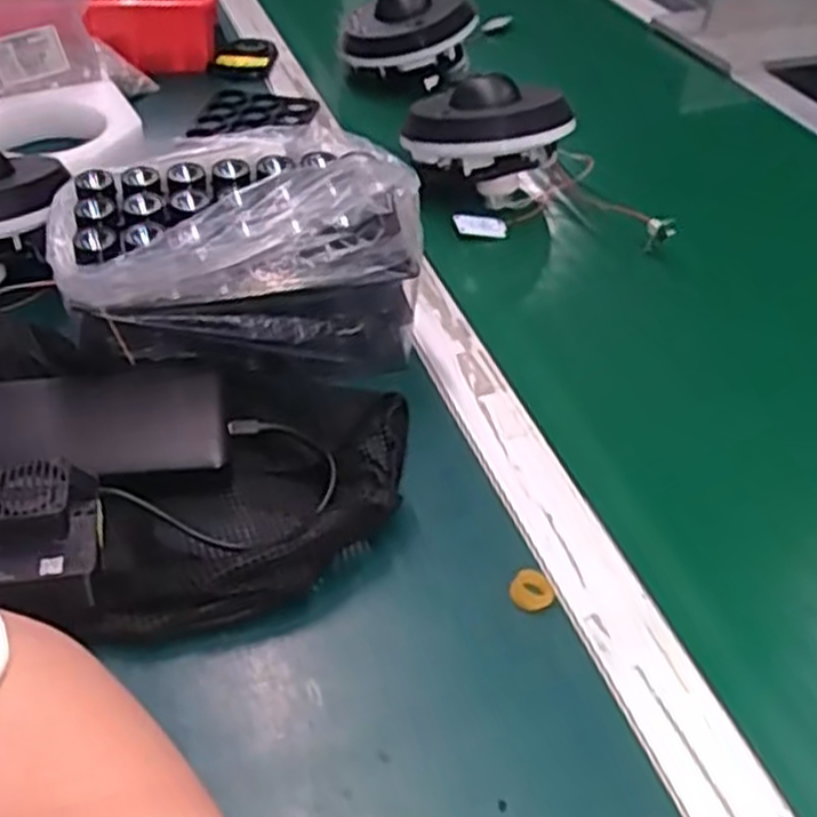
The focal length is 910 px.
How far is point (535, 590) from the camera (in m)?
0.43
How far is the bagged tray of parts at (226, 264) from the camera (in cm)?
55.1
